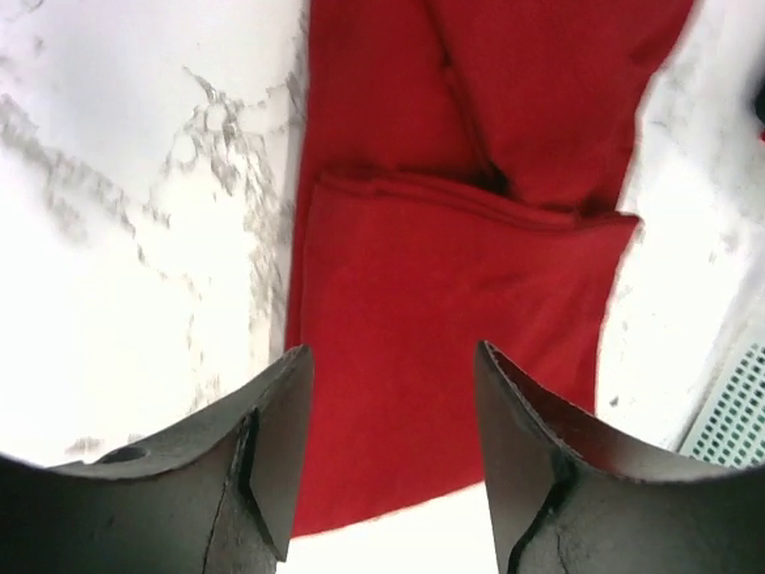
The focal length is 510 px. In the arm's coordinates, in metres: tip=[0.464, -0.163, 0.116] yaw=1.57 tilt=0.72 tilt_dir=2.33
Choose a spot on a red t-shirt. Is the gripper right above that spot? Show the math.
Red t-shirt: pixel (468, 300)
Where the gripper would land: (280, 263)
Gap right in the image ≈ 0.097 m
Gap up in the image ≈ -0.038 m
Image right, in the arm's axes = (cos(yaw), sin(yaw)) = (cos(1.57), sin(1.57)) = (0.001, 1.000)
Image up, in the arm's axes = (-sin(yaw), cos(yaw)) = (-1.000, 0.001)
Move = gap right * image right + gap up * image up = 0.097 * (0.001, 1.000) + (-0.038) * (-1.000, 0.001) = (0.038, 0.097) m
Target = tip + move = (0.464, -0.163) + (0.038, 0.097) = (0.502, -0.066) m
Length of the move = sqrt(0.038^2 + 0.097^2) = 0.104 m
Lined up (within 0.02 m)? 0.104 >= 0.02, so no
